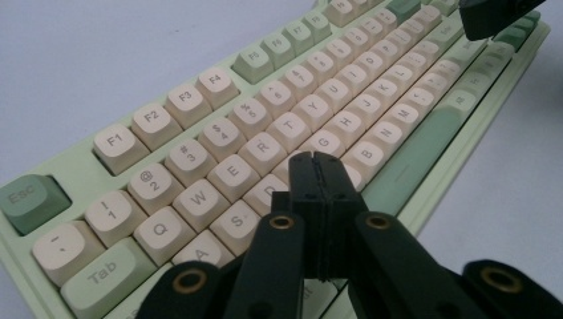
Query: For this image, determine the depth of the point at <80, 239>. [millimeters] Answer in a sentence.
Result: Relative to the camera, the point at <80, 239> sits at a depth of 106 mm.
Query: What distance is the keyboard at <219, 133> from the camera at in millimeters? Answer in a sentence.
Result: The range from the camera to the keyboard at <219, 133> is 137 mm.
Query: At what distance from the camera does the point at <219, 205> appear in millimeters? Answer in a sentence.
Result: The distance between the camera and the point at <219, 205> comes out to 122 mm.
